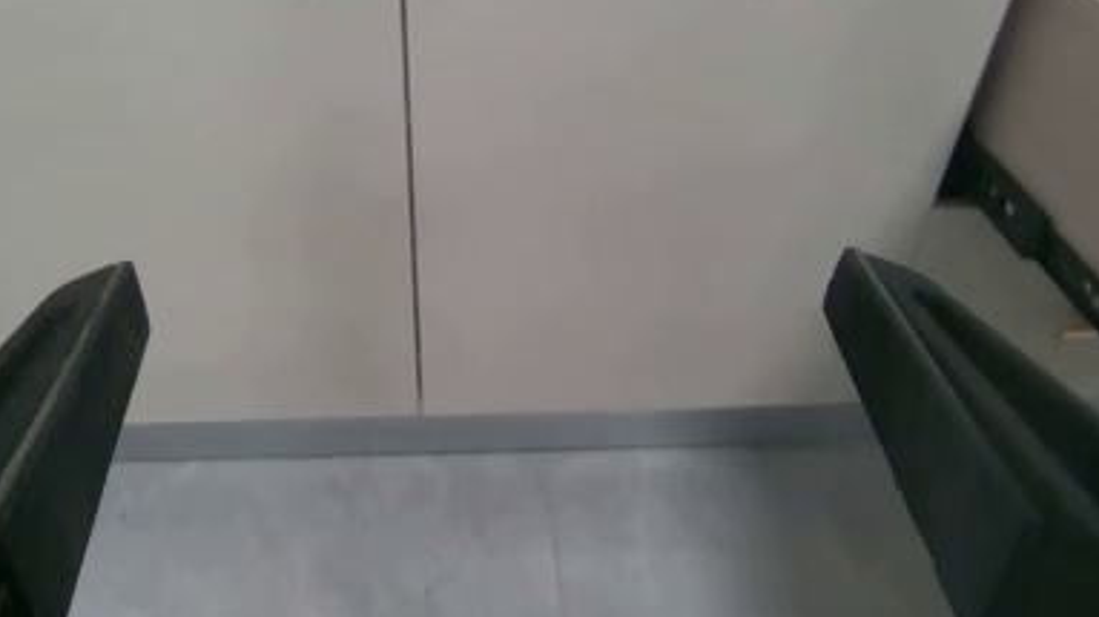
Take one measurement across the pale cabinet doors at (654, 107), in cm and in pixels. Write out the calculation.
Real span ≈ 41.4 cm
Edges: (411, 107), (965, 107)
Apparent span = 965 − 411 = 554 px
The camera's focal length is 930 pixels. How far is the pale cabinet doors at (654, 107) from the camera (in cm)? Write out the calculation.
Distance = focal length × real span / apparent span = 930 × 41.4 / 554 = 69.5 cm
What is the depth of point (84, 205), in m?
0.737
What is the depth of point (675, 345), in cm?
85.1
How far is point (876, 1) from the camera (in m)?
0.632
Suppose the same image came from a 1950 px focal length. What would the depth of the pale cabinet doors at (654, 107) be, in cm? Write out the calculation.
Distance = focal length × real span / apparent span = 1950 × 41.4 / 554 = 145.7 cm
